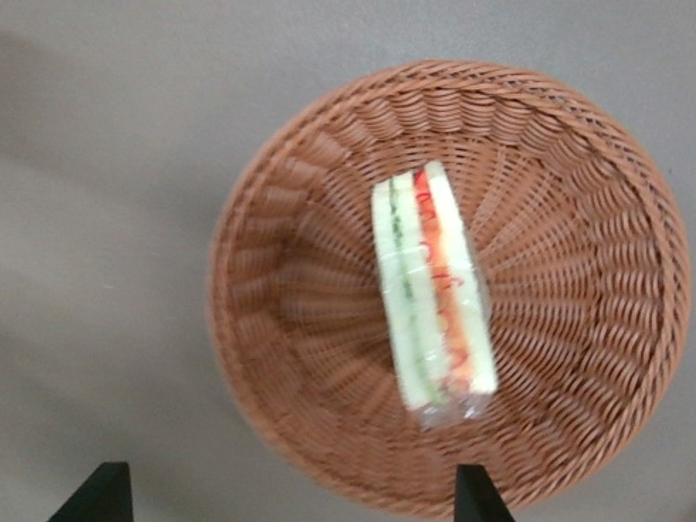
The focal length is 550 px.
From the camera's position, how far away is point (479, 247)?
36.5 cm

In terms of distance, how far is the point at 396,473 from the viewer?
1.254 feet

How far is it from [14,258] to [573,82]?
0.419 meters

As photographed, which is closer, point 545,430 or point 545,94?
point 545,94

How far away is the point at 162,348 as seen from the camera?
421 millimetres

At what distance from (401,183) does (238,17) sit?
0.512 feet

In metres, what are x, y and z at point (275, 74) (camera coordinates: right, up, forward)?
(-0.048, 0.124, 0.374)

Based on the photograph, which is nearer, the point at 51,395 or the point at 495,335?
the point at 495,335

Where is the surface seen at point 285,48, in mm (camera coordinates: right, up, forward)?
(-41, 139, 370)

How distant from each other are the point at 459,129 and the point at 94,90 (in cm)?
25.3

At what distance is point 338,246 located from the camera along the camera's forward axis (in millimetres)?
377

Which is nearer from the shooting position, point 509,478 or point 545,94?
point 545,94

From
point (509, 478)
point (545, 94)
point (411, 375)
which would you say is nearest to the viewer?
point (411, 375)

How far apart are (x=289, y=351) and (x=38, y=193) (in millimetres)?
220

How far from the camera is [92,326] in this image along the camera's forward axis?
423 millimetres

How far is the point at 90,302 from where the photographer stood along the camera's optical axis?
0.419 meters

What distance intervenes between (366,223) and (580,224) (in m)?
0.139

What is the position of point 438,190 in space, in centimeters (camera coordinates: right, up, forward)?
(5.3, 4.1, 32.8)

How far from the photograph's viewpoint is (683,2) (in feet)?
1.125

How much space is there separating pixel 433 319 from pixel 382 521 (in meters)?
0.232

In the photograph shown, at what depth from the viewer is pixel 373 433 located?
39.7 cm

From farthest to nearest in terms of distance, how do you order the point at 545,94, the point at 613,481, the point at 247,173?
the point at 613,481 → the point at 247,173 → the point at 545,94

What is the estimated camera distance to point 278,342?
0.391 meters
